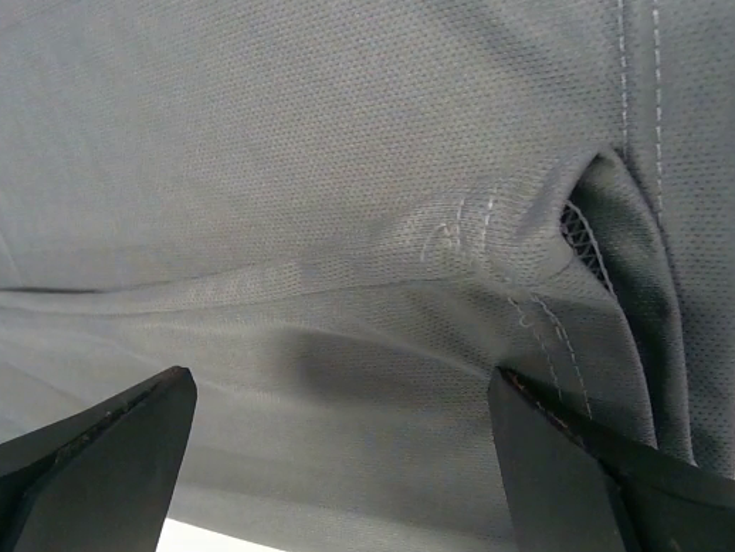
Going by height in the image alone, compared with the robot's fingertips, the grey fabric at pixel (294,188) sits higher.
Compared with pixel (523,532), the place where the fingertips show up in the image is higher.
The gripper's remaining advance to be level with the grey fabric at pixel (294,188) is 43 mm.
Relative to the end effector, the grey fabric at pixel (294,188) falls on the left.
